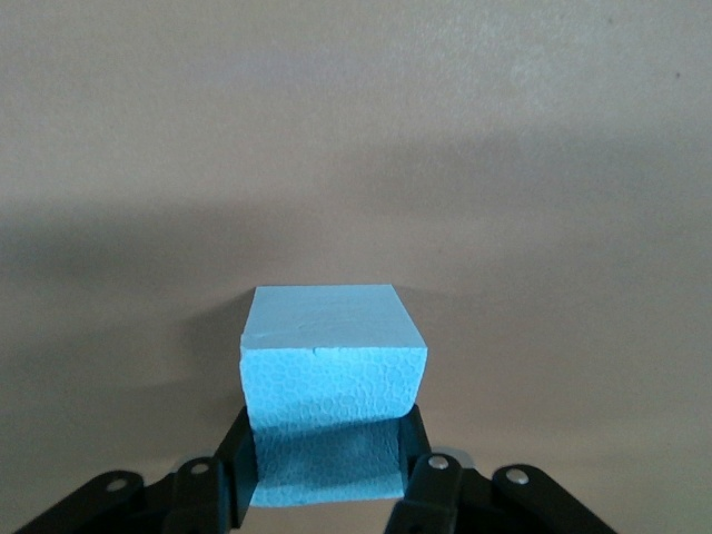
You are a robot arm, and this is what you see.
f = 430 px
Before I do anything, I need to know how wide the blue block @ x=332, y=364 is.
Around 2.1 inches across.
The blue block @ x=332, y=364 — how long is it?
My estimate is 3.1 inches.
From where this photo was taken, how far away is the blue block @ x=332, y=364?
Somewhere near 5.2 inches.
